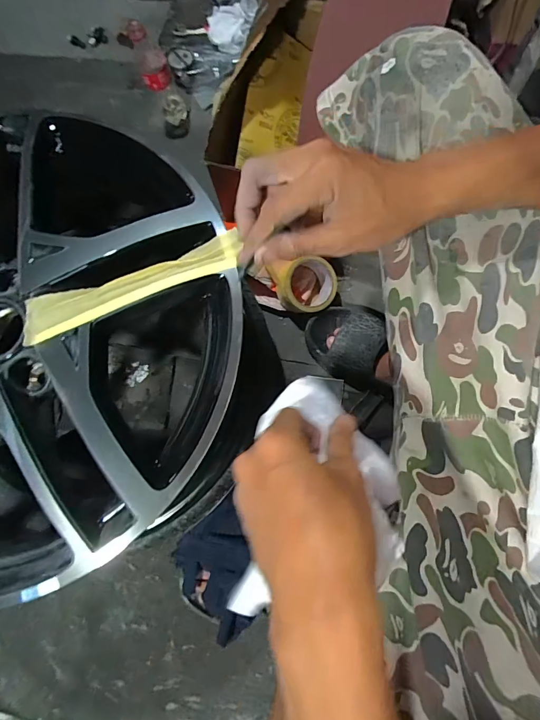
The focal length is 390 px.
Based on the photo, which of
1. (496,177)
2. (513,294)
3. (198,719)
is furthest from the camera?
(198,719)

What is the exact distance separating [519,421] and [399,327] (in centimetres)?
12.6

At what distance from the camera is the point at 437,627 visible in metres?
0.256

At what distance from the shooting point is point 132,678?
0.613 meters

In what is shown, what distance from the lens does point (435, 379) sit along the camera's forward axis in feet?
1.132

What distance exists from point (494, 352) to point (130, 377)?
584mm

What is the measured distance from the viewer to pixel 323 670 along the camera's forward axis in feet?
0.510

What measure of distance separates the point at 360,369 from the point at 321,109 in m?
0.368

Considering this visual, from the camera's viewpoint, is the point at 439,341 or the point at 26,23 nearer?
the point at 439,341

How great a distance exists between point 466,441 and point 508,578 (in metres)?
0.103

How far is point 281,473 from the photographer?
0.701 feet

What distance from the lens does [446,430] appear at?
1.106ft

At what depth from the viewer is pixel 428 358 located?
0.348m

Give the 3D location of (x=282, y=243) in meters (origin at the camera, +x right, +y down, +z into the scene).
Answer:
(0.009, -0.088, 0.295)

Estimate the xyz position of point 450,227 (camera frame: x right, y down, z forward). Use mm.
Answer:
(159, -117, 344)

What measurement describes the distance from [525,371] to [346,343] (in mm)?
344

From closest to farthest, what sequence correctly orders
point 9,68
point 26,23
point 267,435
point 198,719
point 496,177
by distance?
point 267,435
point 496,177
point 198,719
point 9,68
point 26,23

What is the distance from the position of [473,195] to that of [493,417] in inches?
6.93

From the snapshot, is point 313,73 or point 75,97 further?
point 75,97

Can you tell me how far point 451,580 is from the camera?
0.289 metres

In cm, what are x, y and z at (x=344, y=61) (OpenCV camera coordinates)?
(12.0, -48.0, 63.0)

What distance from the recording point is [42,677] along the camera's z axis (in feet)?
2.033

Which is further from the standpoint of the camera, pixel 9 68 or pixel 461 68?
pixel 9 68
